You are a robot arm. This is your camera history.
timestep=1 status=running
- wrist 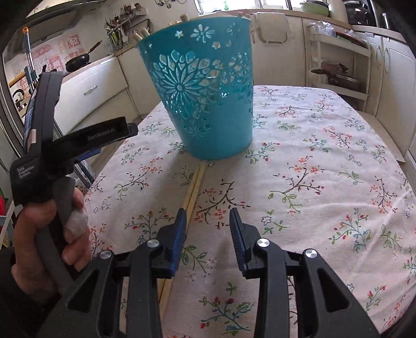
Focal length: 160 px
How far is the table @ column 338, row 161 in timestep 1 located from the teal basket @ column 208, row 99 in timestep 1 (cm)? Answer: About 17.0 cm
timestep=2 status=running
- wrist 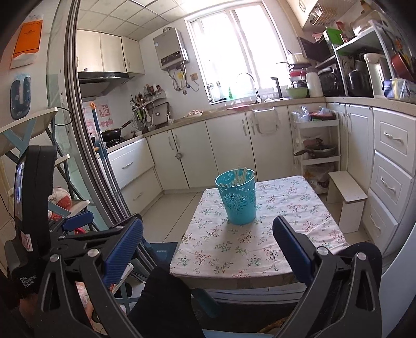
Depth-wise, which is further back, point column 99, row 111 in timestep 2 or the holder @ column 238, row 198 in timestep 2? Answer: Point column 99, row 111 in timestep 2
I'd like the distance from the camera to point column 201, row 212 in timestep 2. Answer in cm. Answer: About 63.9 cm
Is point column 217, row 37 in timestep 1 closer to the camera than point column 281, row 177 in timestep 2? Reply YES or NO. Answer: YES
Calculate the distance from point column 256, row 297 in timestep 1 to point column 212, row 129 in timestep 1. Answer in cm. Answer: About 15.9 cm
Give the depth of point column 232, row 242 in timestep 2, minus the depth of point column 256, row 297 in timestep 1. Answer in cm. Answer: 36.4 cm
